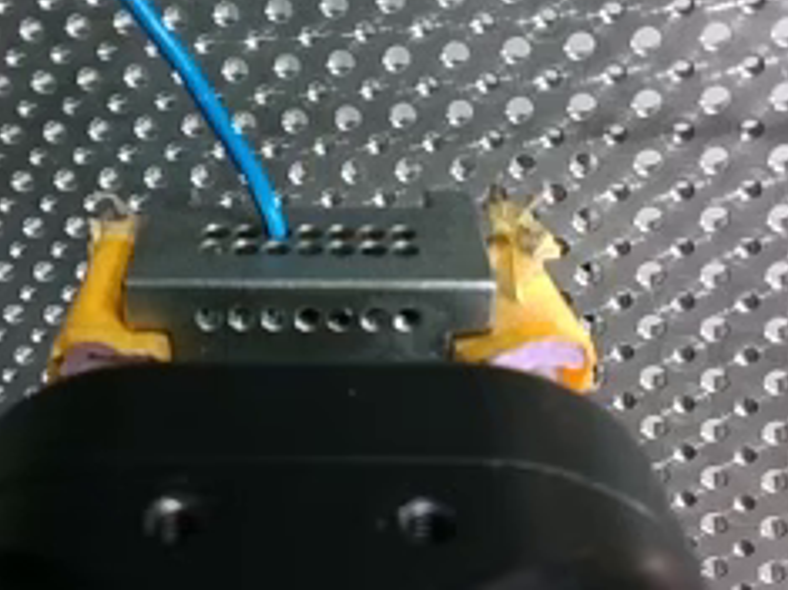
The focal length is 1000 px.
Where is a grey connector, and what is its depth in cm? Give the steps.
Location: (303, 266)
Edge pixels: (125, 298), (487, 273)
Size in pixels = √((487 − 125)² + (298 − 273)²) = 363 px
Physical size ≈ 4.2 cm
Distance from the camera = focal length × physical size / size in pixels = 1000 × 4.2 / 363 = 11.6 cm
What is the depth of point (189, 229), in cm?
12.6
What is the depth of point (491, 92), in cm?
33.8
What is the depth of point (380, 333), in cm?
11.9
